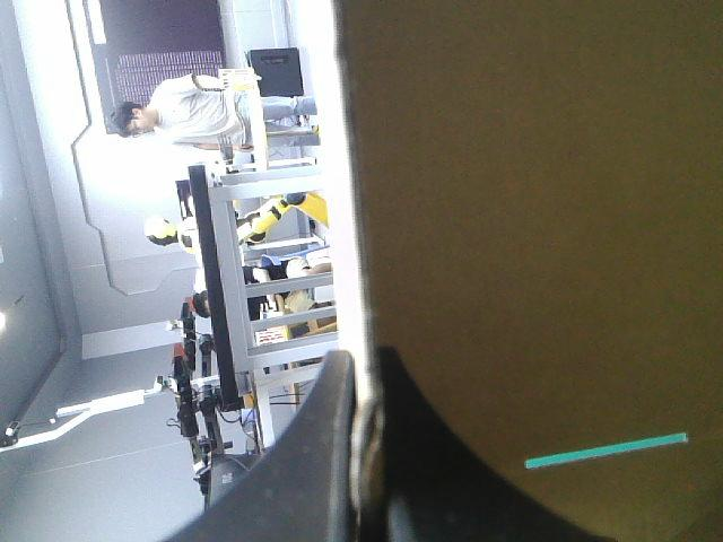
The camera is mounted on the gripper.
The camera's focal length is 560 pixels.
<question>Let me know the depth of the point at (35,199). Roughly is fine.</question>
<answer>The point at (35,199) is at a depth of 4.4 meters.</answer>
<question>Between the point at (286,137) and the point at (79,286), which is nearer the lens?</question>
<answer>Between the point at (286,137) and the point at (79,286), the nearer to the camera turns out to be the point at (286,137).</answer>
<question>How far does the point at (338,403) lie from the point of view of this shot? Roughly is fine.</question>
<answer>The point at (338,403) has a depth from the camera of 0.1 meters.</answer>
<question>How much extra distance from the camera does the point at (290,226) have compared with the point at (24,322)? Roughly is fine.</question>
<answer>Relative to the point at (24,322), the point at (290,226) is further back by 1.4 meters.</answer>
